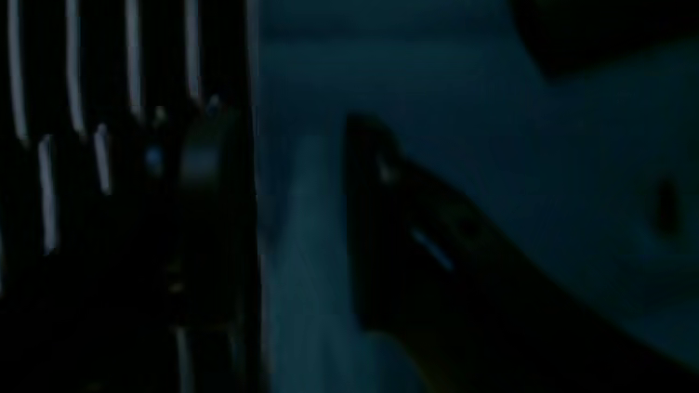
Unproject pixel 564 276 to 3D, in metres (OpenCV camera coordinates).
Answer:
(0.084, 0.031, 0.214)

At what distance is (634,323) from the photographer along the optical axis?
0.21 meters

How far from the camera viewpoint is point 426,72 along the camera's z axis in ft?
0.68

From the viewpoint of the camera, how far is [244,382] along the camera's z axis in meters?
0.21

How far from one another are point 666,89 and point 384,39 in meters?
0.11

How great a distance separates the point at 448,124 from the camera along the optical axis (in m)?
0.21

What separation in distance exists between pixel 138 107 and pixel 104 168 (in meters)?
0.03

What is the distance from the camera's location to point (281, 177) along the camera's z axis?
207 millimetres

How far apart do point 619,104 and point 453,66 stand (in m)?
0.07

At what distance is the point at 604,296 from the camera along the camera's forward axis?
215 millimetres

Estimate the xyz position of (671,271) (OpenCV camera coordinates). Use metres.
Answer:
(0.123, 0.029, 0.215)

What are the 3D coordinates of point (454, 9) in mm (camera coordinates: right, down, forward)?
(41, -75, 208)

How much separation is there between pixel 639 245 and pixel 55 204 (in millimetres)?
237

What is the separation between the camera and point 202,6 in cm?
20.1

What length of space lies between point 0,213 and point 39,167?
1.05 inches

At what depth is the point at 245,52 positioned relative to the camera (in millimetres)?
204

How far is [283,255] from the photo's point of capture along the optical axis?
209mm

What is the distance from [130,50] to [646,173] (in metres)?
0.21
